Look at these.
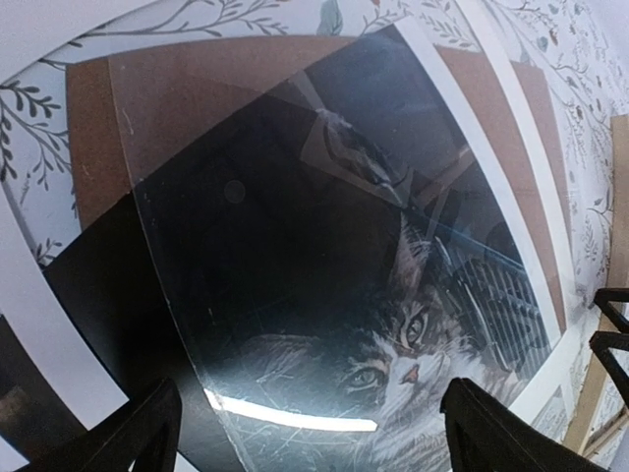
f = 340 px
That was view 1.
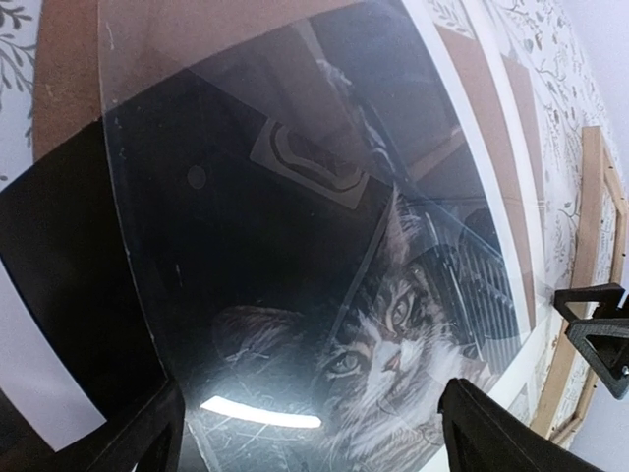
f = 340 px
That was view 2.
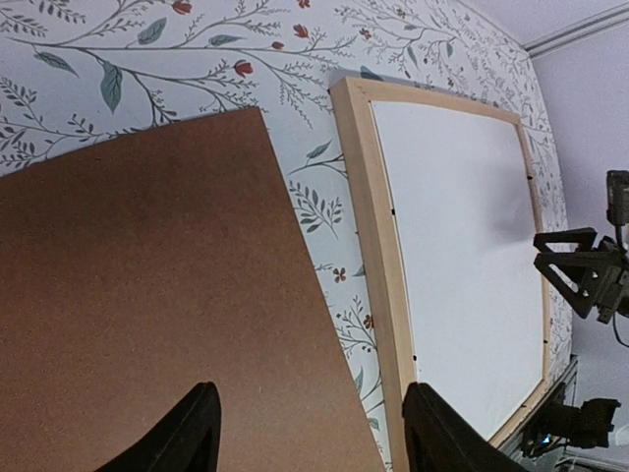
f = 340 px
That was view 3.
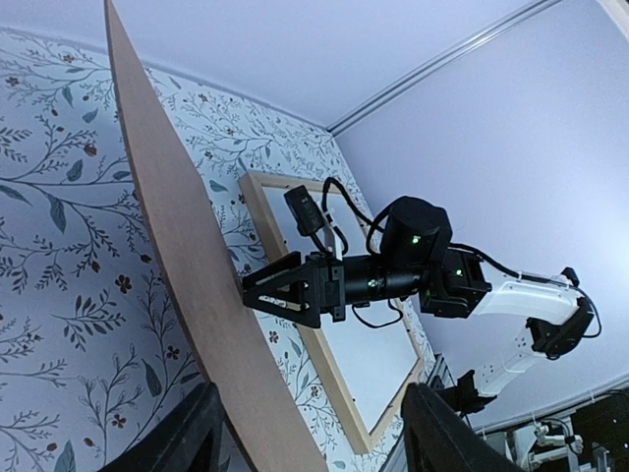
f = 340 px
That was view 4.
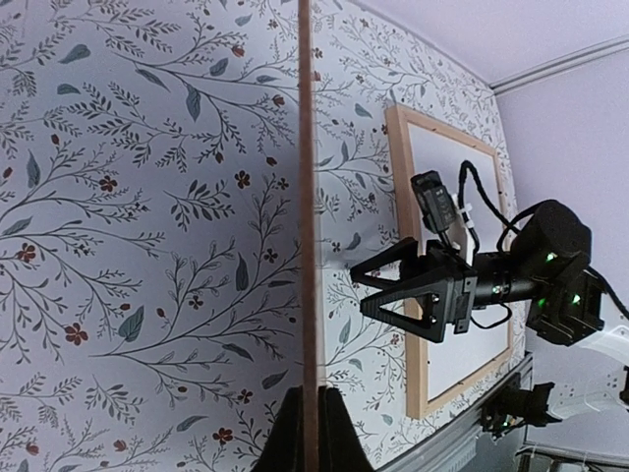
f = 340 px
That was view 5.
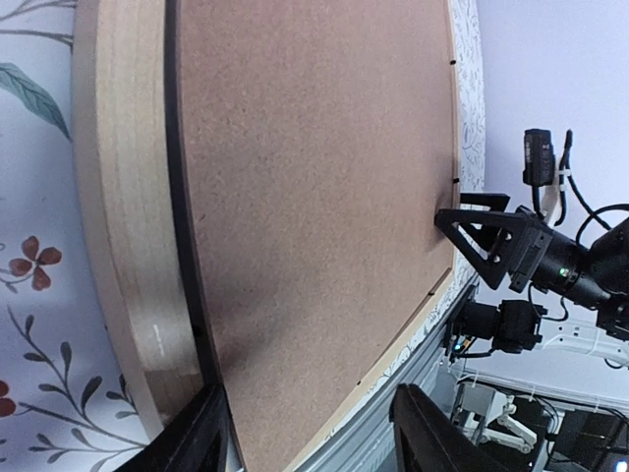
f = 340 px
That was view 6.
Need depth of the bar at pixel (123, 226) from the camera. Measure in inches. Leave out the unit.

2.8

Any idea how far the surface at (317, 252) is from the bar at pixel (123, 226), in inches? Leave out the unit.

3.4

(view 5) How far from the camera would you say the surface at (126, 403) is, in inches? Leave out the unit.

8.9

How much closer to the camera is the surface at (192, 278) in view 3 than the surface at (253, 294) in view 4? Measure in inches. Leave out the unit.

5.0

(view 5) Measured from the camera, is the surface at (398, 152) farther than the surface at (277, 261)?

yep

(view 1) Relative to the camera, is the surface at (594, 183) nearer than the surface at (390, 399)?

nope

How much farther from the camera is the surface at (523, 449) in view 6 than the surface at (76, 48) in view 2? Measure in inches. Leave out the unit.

35.6

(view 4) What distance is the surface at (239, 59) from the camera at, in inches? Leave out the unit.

21.2

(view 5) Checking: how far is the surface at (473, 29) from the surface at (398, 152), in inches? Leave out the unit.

15.1

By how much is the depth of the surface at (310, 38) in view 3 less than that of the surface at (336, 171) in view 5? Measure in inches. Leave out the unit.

4.8

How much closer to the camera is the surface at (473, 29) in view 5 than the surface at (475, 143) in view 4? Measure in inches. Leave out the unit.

9.9

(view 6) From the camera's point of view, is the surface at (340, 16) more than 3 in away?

yep

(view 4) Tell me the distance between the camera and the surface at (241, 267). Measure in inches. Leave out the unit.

16.2

